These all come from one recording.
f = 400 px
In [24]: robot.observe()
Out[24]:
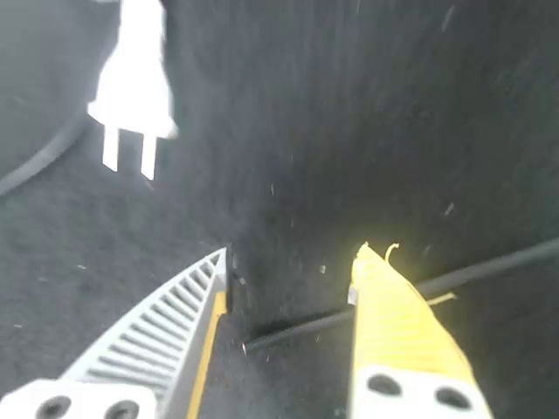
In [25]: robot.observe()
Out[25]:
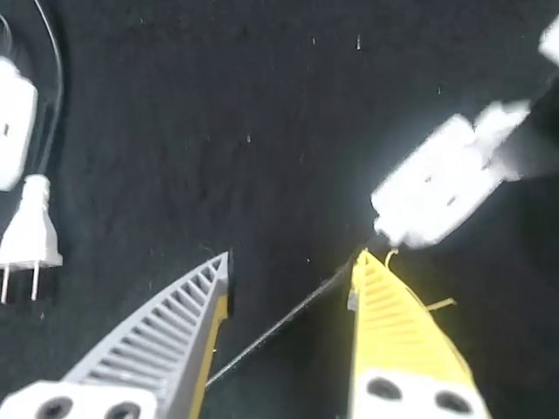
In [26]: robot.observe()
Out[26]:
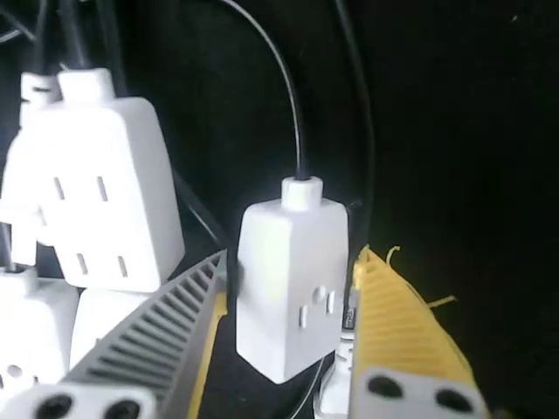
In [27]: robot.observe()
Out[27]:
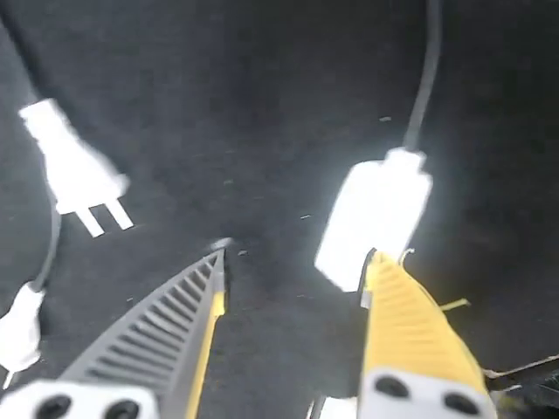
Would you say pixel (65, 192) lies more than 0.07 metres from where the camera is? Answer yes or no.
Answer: yes
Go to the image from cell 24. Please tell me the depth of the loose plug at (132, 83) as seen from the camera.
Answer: ~0.124 metres
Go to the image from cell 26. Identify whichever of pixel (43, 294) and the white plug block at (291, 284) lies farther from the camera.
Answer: pixel (43, 294)
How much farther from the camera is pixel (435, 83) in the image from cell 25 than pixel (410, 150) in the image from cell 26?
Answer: 0.086 metres
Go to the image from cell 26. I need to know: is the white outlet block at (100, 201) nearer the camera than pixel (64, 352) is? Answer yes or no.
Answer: yes
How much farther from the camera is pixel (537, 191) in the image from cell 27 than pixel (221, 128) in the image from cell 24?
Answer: 0.032 metres
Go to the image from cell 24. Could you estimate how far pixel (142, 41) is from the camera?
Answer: ~0.122 metres
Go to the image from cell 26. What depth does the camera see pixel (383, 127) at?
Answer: ~0.111 metres
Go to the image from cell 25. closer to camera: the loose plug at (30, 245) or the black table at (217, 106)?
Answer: the loose plug
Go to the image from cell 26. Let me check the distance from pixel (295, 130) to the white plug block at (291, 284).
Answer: ~0.043 metres
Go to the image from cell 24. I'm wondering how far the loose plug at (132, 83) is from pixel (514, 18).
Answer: ~0.127 metres
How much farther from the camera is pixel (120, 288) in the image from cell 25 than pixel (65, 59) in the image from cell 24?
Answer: 0.033 metres
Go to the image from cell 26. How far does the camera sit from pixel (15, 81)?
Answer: ~0.114 metres
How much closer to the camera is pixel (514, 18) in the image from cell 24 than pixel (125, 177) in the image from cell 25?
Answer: 0.053 metres
